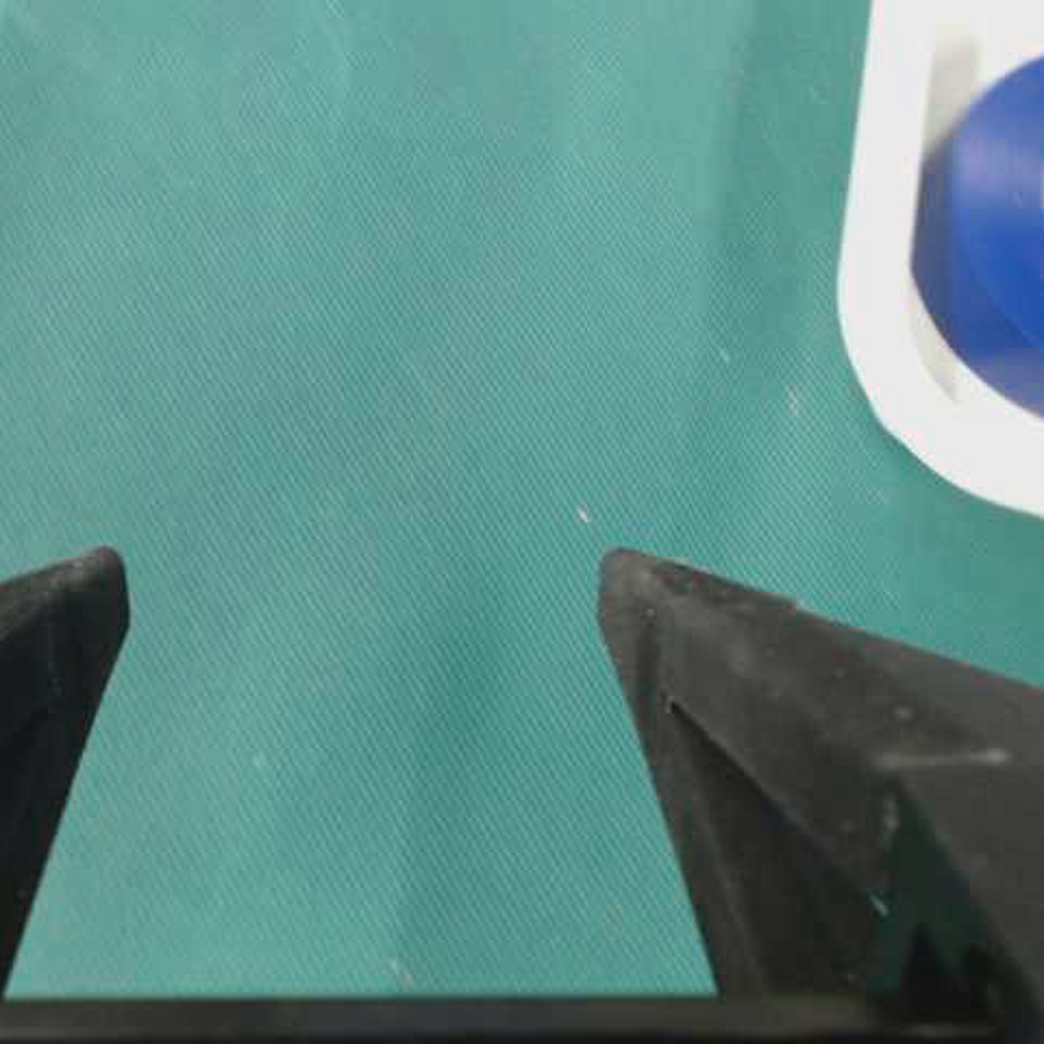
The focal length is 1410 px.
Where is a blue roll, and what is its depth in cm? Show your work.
Position in the image: (1010, 229)
Endpoints: (992, 83), (992, 386)
Size in pixels = 386 - 83 = 303 px
Real size: about 5.9 cm
Distance from the camera = focal length * real size / size in pixels = 1410 * 5.9 / 303 = 27.5 cm
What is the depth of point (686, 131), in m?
0.287
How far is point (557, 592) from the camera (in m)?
0.255
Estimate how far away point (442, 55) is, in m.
0.284
